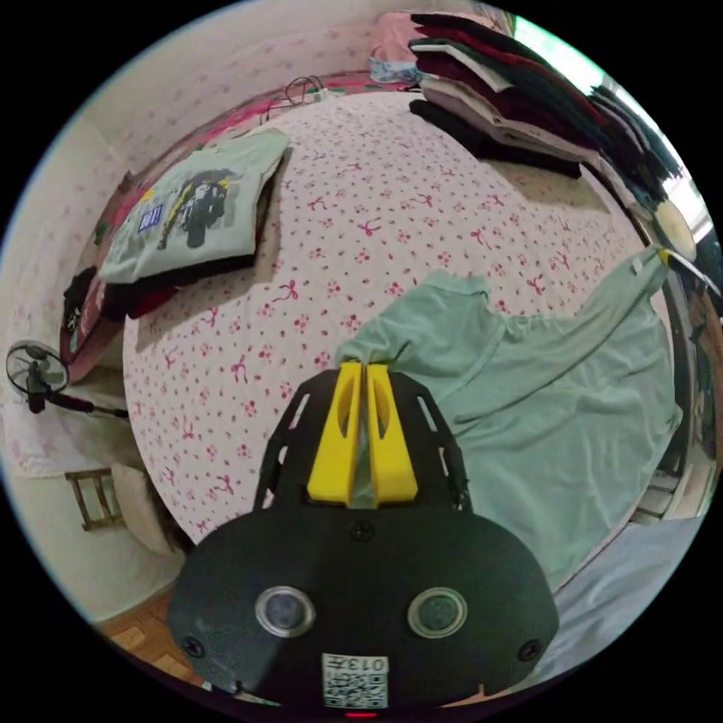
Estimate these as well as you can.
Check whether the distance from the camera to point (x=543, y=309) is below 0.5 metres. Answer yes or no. Yes.
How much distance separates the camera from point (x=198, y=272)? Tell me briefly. 0.206 metres.
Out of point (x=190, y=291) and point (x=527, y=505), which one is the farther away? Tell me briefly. Looks like point (x=190, y=291).
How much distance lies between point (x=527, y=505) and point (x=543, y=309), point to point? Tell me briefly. Just about 0.228 metres.
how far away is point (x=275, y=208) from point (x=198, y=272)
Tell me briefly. Roughly 0.146 metres in a straight line.
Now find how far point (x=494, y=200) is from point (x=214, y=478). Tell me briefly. It's about 0.543 metres.
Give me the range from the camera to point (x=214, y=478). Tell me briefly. The depth is 0.202 metres.
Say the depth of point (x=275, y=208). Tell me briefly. Estimated at 0.248 metres.
